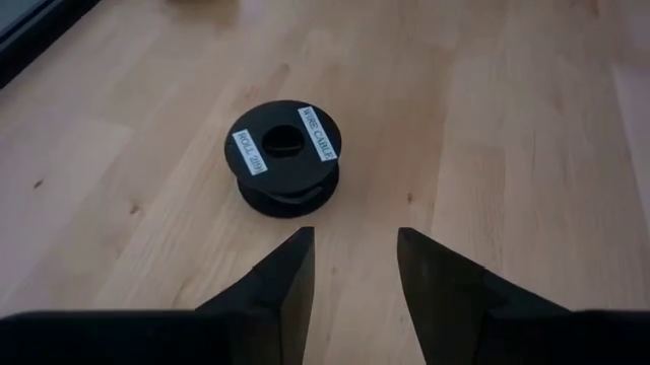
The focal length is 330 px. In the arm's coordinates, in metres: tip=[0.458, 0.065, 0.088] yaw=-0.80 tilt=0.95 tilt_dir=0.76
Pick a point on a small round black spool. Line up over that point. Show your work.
Small round black spool: pixel (285, 156)
Spot straight below the gripper: (343, 305)
Error right in the picture ≈ -0.034 m
Error up in the picture ≈ 0.073 m
Picture right, in the arm's axes = (cos(yaw), sin(yaw)) = (cos(-0.80), sin(-0.80)) = (0.697, -0.717)
Picture up, in the arm's axes = (-sin(yaw), cos(yaw)) = (0.717, 0.697)
Move = error right × picture right + error up × picture up = -0.034 × (0.697, -0.717) + 0.073 × (0.717, 0.697) = (0.029, 0.075) m
Target = tip + move = (0.458, 0.065) + (0.029, 0.075) = (0.487, 0.140) m
Distance to move = √(0.029² + 0.075²) = 0.080 m
Already lined up (within 0.02 m)? 0.080 ≥ 0.02, so no
